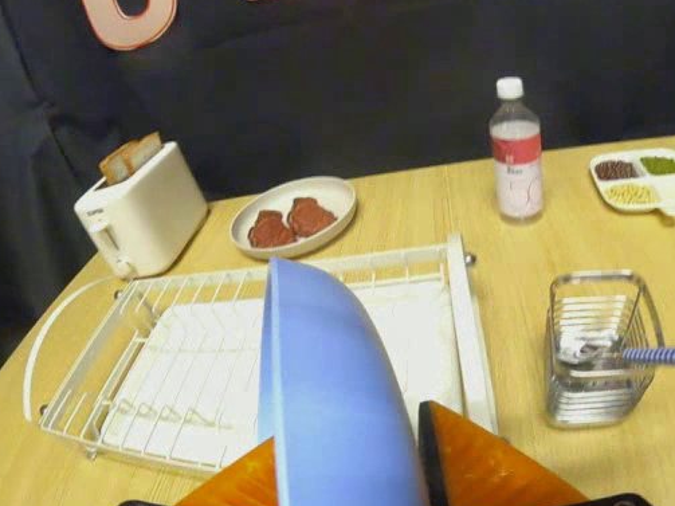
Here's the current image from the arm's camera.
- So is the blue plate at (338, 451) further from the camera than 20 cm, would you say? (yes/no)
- No
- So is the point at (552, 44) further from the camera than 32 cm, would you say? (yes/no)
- Yes
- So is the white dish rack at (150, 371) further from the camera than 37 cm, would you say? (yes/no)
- Yes
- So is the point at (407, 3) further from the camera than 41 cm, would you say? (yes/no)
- Yes
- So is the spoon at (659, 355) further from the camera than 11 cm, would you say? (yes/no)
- Yes
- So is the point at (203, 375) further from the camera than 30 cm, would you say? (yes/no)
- Yes
